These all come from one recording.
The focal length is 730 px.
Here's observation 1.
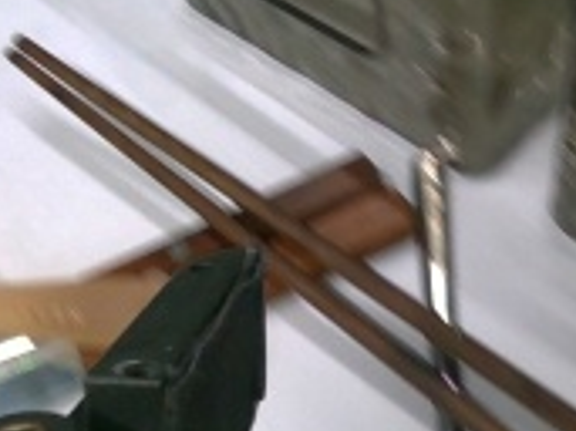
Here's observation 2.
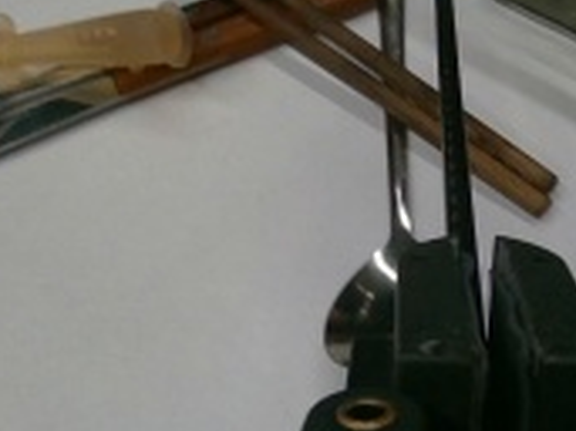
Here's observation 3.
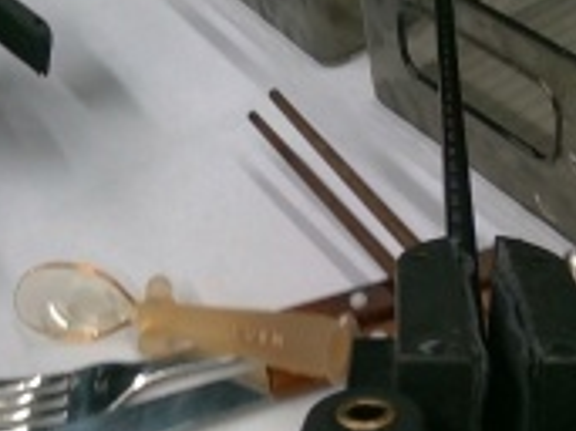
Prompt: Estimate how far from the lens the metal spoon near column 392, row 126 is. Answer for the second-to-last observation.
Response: 22.9 centimetres.

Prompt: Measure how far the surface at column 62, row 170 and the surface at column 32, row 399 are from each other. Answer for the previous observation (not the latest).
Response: 8.2 centimetres.

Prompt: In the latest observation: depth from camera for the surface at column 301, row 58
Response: 36.9 centimetres.

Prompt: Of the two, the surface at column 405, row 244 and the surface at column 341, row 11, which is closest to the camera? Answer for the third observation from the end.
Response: The surface at column 405, row 244.

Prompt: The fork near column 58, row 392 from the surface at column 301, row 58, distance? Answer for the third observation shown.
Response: 19.6 centimetres.

